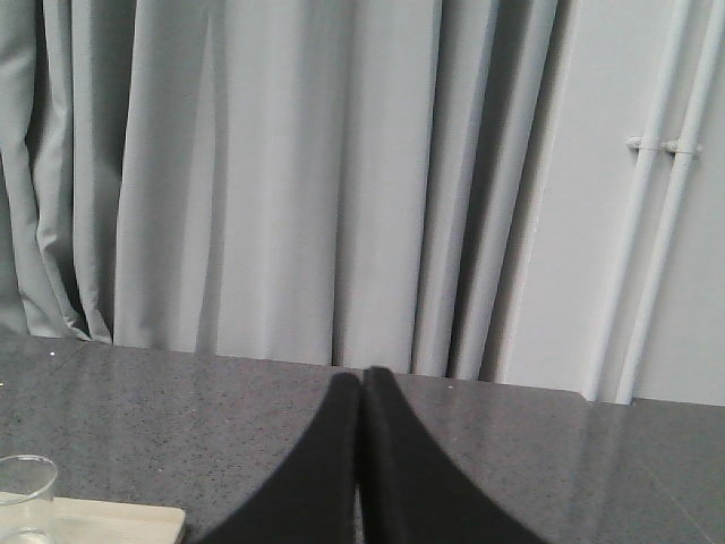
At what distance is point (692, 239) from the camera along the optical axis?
73.5 centimetres

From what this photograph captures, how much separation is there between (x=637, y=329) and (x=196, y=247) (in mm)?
602

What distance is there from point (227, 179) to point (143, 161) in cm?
10.7

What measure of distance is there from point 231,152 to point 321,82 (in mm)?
155

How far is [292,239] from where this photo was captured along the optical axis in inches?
28.37

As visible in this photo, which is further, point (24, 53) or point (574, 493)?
point (24, 53)

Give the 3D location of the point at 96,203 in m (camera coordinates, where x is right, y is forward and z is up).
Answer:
(-0.333, 0.689, 0.070)

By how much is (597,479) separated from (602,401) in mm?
210

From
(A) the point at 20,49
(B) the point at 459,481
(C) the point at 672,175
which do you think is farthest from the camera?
(C) the point at 672,175

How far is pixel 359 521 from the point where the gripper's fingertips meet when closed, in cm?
27.5

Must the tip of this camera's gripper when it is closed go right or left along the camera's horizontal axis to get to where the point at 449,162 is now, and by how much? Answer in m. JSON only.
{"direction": "right", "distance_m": 0.105}

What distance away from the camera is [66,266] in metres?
0.712

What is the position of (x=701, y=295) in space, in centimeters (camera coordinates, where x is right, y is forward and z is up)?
(45.2, 75.5, -4.7)

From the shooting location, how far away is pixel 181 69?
688 mm

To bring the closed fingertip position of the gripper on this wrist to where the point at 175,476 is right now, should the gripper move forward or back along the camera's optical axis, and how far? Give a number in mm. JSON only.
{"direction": "forward", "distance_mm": 381}

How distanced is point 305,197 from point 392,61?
0.201m

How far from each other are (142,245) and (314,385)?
0.933 feet

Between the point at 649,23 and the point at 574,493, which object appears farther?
the point at 649,23

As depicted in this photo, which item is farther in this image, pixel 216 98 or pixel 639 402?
pixel 639 402

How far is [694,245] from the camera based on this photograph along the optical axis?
2.417 feet

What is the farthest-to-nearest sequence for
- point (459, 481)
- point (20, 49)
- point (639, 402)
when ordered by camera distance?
point (639, 402) > point (20, 49) > point (459, 481)

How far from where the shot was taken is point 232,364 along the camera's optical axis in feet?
2.402

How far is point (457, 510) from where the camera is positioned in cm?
6.7

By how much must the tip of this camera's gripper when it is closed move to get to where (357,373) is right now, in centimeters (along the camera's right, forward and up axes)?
(-1.3, 63.5, -12.2)

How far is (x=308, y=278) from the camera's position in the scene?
736 mm

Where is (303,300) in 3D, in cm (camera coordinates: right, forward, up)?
(-8.5, 74.2, -5.5)

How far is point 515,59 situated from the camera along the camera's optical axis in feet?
2.259
